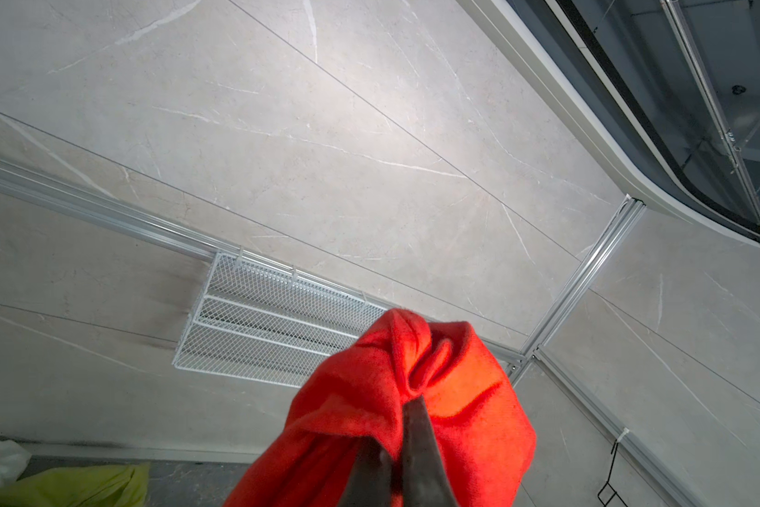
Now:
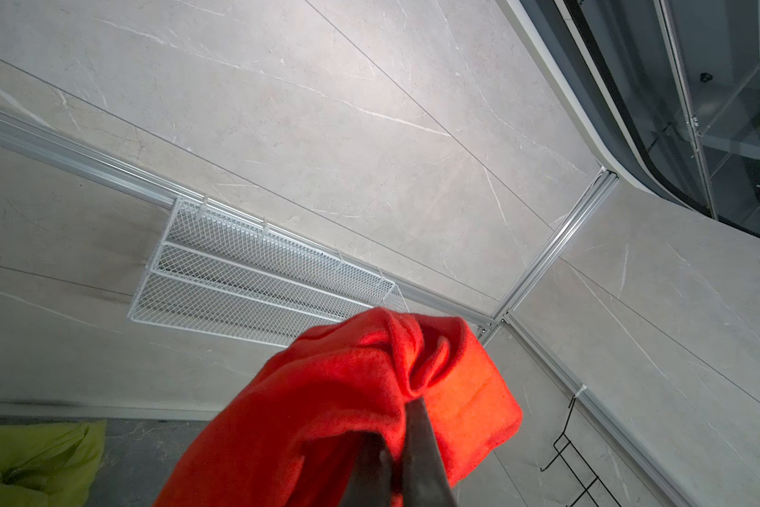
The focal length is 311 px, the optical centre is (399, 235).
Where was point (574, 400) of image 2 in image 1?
[617, 445]
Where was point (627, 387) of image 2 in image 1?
[676, 431]
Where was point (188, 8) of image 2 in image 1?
[228, 90]
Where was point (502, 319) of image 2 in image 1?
[532, 355]
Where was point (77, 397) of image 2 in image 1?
[124, 439]
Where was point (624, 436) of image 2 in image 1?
[677, 488]
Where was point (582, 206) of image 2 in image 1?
[609, 236]
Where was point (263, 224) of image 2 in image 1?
[292, 271]
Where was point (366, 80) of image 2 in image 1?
[384, 135]
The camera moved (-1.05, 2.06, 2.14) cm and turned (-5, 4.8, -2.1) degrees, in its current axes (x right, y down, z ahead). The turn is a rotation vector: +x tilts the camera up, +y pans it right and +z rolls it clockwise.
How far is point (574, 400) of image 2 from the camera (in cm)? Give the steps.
In image 1: (617, 445)
Lens distortion: small, but non-square pixels can throw off triangulation
Depth by eye ≈ 74.6 cm
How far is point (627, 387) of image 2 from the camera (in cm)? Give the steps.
In image 1: (676, 431)
Lens distortion: small, but non-square pixels can throw off triangulation
Depth by eye ≈ 69.0 cm
